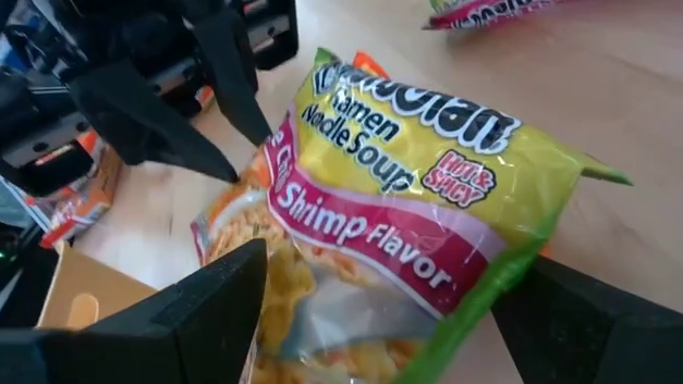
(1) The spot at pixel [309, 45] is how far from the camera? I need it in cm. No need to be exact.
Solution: The spot at pixel [309, 45] sits about 30 cm away.
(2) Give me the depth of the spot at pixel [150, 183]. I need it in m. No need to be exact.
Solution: 0.40 m from the camera.
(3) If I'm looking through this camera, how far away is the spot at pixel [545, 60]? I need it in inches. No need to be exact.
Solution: Its depth is about 6 in.
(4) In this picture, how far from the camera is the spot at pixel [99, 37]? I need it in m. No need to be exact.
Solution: 0.17 m.
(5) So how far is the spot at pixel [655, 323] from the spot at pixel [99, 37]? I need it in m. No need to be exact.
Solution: I get 0.22 m.
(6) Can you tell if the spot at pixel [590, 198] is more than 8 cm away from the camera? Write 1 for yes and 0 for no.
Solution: 1
